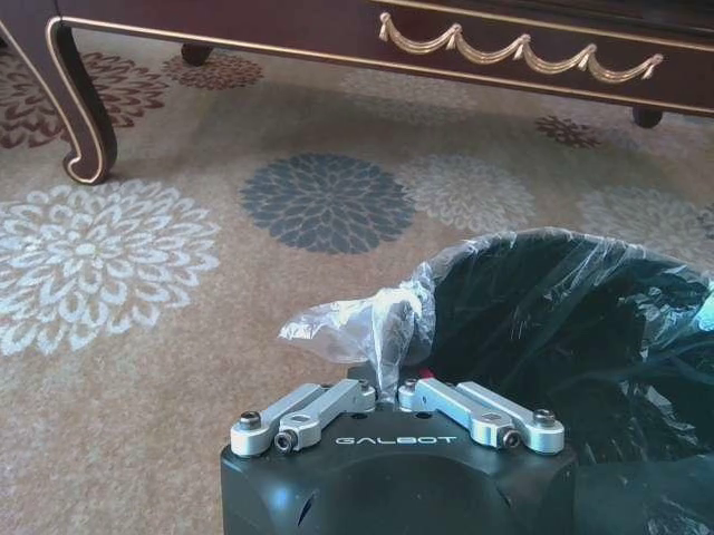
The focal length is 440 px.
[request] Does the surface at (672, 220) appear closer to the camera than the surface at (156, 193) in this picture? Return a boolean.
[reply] false
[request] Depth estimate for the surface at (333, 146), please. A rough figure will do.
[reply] 1135 mm
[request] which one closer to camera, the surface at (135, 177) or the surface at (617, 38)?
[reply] the surface at (617, 38)
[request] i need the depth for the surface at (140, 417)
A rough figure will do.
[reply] 569 mm
